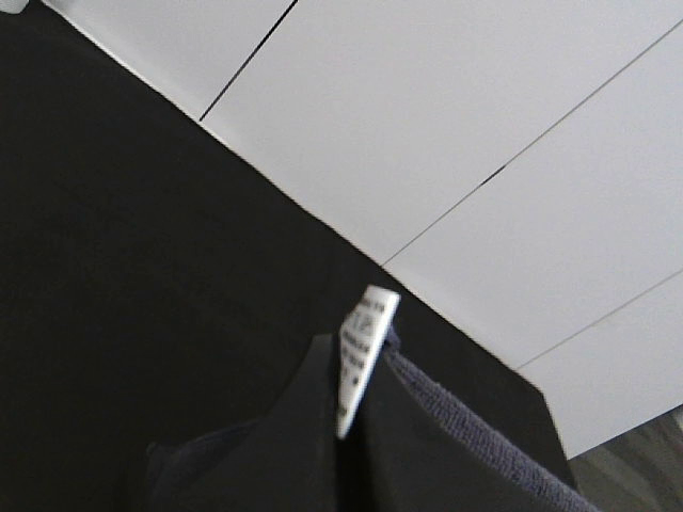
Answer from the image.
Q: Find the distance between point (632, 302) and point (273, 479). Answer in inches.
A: 41.5
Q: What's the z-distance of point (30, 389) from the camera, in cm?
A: 38.4
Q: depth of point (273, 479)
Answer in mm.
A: 65
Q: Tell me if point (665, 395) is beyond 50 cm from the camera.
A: yes
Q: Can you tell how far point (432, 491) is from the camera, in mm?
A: 62
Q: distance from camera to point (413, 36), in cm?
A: 73.6
